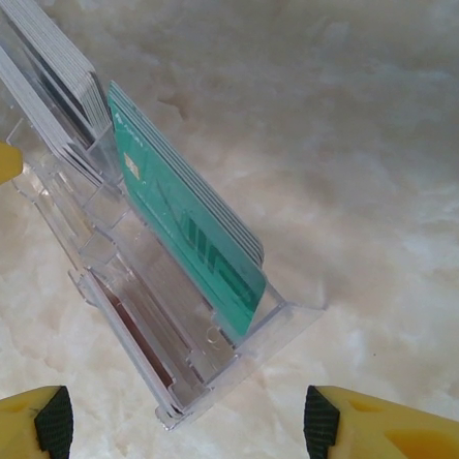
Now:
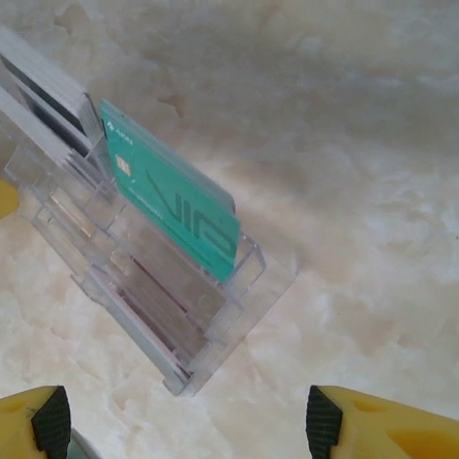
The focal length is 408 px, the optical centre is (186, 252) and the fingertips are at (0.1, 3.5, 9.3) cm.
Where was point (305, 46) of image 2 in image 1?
[329, 33]
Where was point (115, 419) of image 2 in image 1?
out of view
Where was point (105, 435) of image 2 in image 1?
out of view
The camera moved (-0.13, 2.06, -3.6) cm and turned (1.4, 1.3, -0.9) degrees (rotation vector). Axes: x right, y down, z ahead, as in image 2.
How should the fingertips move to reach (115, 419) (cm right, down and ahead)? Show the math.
Same point in image 1: out of view, so can't triangulate
Depth by eye ≈ 27.9 cm
Right of the camera = (x - centre x) × depth / focal length = (115 - 186) × 27.9 / 408 = -4.9 cm
Down from the camera = (y - centre y) × depth / focal length = (419 - 252) × 27.9 / 408 = 11.4 cm
Offset = (right, down, depth) - fingertips = (-4.9, 11.4, 27.9) - (0.1, 3.5, 9.3) = (-5.0, 7.9, 18.6) cm
Between the fingers? no
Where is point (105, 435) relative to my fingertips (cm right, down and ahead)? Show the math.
Same point in image 1: out of view, so can't triangulate
Depth by eye ≈ 27.9 cm
Right of the camera = (x - centre x) × depth / focal length = (105 - 186) × 27.9 / 408 = -5.5 cm
Down from the camera = (y - centre y) × depth / focal length = (435 - 252) × 27.9 / 408 = 12.5 cm
Offset = (right, down, depth) - fingertips = (-5.5, 12.5, 27.9) - (0.1, 3.5, 9.3) = (-5.6, 9.0, 18.6) cm
Between the fingers? no
